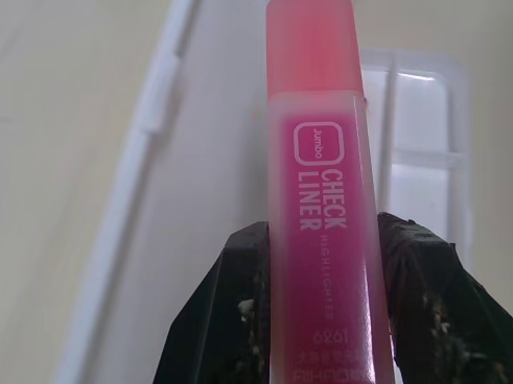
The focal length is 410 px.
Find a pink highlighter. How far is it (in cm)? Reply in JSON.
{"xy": [331, 369], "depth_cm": 7.6}
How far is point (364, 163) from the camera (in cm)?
9.1
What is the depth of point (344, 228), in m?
0.08
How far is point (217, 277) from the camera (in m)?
0.07
